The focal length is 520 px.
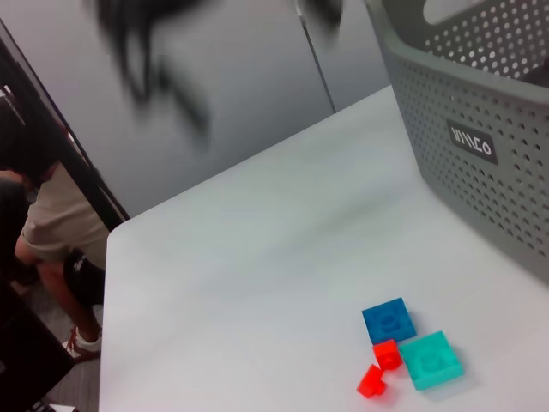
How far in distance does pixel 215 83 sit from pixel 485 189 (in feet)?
1.757

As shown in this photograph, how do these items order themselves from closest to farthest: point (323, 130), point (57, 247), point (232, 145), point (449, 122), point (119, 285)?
point (449, 122) → point (119, 285) → point (323, 130) → point (232, 145) → point (57, 247)

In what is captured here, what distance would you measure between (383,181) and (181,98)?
396 mm

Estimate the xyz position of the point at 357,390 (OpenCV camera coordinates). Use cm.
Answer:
(5.1, 11.9, 34.3)

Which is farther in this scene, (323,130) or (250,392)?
(323,130)

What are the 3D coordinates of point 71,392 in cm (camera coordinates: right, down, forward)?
(-67.5, 59.6, 169.9)

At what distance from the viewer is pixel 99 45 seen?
755mm

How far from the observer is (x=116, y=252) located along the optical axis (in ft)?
2.215

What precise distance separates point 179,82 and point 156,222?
23.4 cm

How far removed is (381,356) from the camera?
0.349 m

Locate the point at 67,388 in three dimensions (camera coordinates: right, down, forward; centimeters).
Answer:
(-70.1, 59.3, 173.0)

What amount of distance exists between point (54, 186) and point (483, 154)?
1.239 meters

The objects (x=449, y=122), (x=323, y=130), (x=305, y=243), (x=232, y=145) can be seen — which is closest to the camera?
(x=449, y=122)

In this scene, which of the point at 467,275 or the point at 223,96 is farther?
the point at 223,96

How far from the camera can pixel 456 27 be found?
19.47 inches

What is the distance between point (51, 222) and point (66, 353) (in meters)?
0.744

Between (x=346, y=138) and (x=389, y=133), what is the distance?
2.43 inches

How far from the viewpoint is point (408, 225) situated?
1.553 feet

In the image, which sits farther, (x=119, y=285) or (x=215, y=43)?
(x=215, y=43)

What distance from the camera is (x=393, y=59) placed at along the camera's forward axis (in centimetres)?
41.9

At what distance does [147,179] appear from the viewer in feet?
2.829

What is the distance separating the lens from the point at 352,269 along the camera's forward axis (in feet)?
1.493

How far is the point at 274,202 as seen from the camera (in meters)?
0.608
